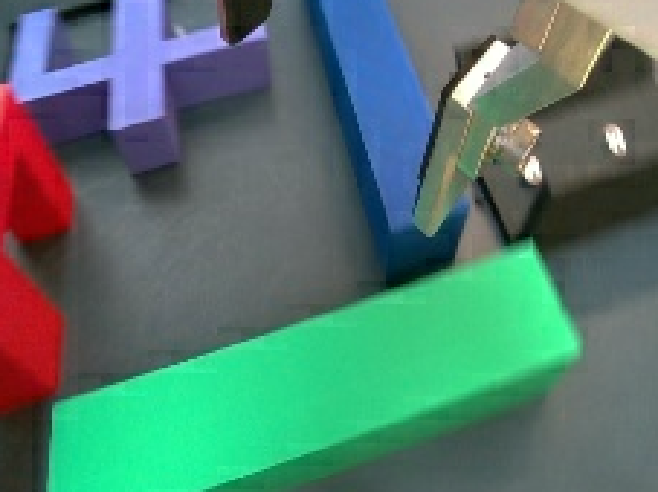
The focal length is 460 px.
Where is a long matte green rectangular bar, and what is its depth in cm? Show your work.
Location: (155, 455)
Edge pixels: (50, 489), (563, 313)
Size in pixels = sqrt((563 - 50)^2 + (489 - 313)^2) = 542 px
True size: about 19.7 cm
Depth = focal length * true size / size in pixels = 460 * 19.7 / 542 = 16.7 cm
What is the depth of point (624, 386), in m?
0.196
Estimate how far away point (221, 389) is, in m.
0.172
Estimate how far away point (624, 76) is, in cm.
26.1
